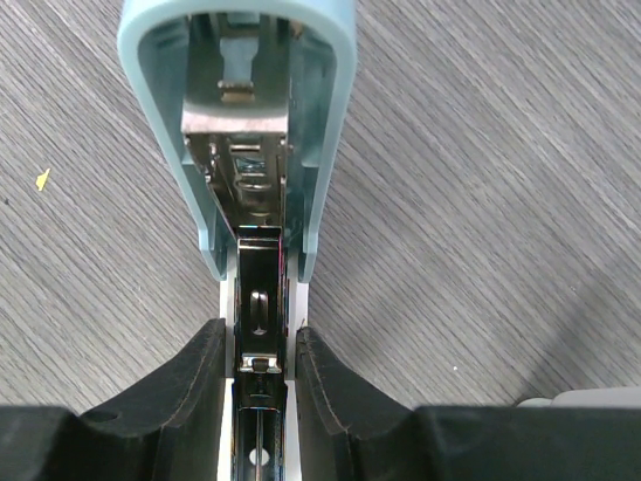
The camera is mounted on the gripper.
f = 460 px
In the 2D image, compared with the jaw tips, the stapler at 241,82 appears higher.
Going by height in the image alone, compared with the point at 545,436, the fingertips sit higher.
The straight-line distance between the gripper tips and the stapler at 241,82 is 4 in.
